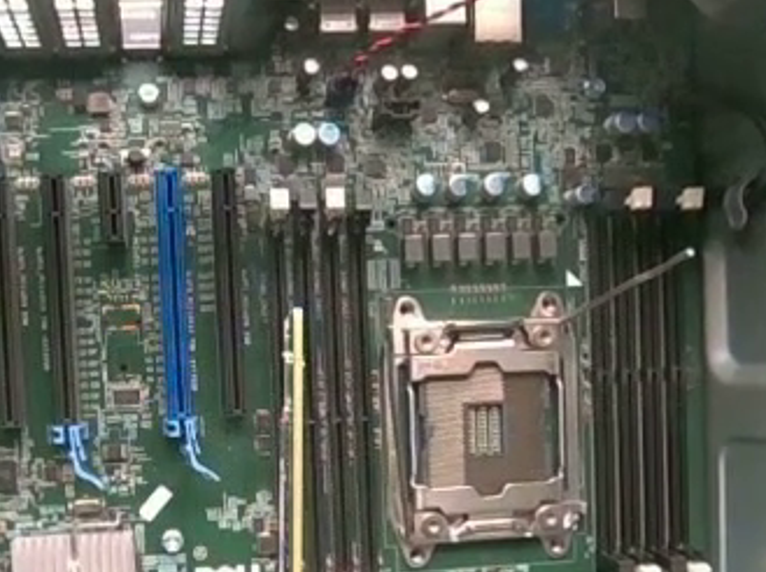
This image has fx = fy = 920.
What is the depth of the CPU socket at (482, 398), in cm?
35.0
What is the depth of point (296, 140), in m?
0.336
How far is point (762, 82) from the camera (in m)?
0.320
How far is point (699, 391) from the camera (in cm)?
36.0
